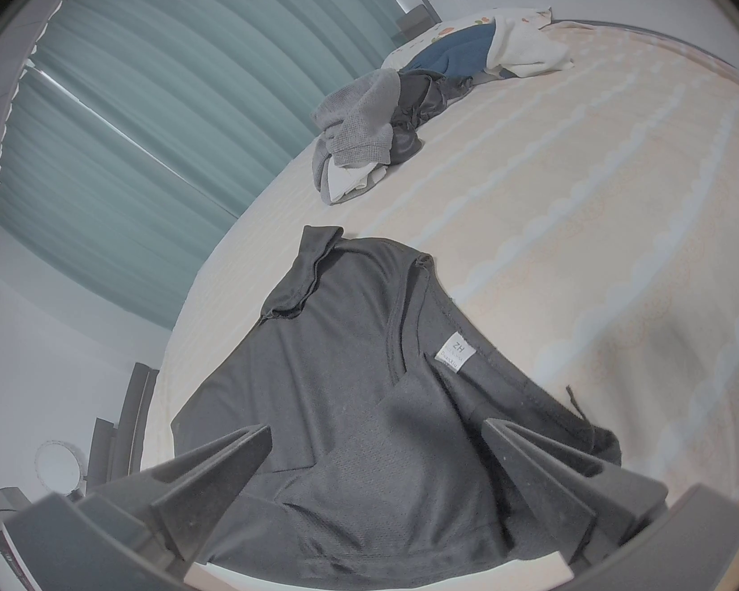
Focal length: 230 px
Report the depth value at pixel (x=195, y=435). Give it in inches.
12.1in
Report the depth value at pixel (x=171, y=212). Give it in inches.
51.7in
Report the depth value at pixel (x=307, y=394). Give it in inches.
7.8in
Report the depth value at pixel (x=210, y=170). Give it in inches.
48.4in
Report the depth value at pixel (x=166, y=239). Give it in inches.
56.2in
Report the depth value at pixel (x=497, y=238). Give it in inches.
6.5in
